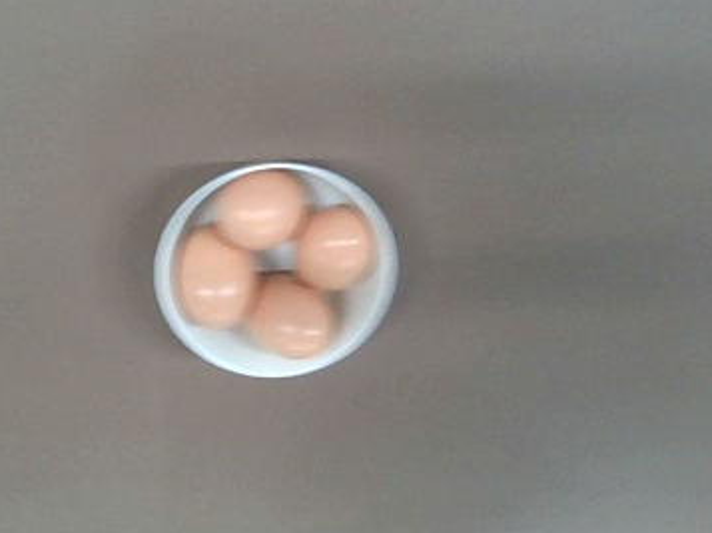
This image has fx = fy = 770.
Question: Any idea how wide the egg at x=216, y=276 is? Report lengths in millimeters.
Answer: 42mm

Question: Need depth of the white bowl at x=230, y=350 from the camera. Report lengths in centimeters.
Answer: 41.1cm

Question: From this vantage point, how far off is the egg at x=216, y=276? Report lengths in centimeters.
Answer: 38.5cm

